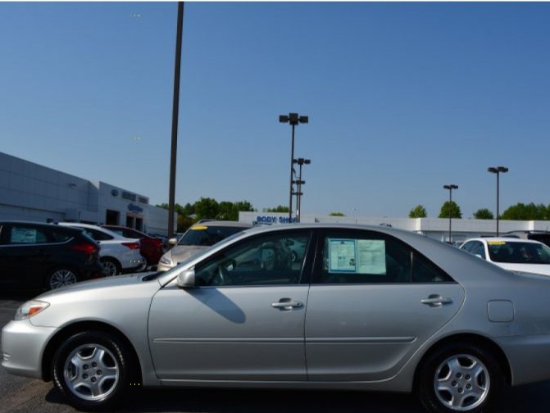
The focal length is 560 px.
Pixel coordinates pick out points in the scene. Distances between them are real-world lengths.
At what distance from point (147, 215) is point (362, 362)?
2717 inches

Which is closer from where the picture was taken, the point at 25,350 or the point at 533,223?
the point at 25,350

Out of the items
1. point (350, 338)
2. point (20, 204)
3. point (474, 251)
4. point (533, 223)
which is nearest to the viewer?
point (350, 338)

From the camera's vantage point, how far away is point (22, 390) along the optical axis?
5166 millimetres

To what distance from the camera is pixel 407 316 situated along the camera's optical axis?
4291mm

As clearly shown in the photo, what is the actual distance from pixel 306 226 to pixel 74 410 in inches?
95.6

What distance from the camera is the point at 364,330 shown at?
4289 mm

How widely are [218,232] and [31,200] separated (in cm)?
3338

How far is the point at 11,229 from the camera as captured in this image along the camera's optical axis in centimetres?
1070

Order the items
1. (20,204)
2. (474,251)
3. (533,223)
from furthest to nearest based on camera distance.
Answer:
(533,223)
(20,204)
(474,251)

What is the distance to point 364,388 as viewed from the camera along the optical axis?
4344 millimetres

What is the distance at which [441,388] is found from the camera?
4.30 meters

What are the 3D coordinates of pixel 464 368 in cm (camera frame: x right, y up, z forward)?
(149, -128, 431)

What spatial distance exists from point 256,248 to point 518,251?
8.02 metres

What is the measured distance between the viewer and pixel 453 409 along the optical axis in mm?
4280

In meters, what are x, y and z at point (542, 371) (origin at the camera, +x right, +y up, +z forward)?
(2.12, -1.31, 4.32)

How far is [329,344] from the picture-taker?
4291mm

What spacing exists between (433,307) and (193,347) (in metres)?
1.91

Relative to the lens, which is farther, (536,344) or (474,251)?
(474,251)

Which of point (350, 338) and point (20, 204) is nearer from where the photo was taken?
point (350, 338)

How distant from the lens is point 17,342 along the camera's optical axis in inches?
182

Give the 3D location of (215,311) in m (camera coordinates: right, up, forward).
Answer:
(-0.46, -0.83, 4.38)

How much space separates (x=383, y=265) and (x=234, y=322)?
1.30 m
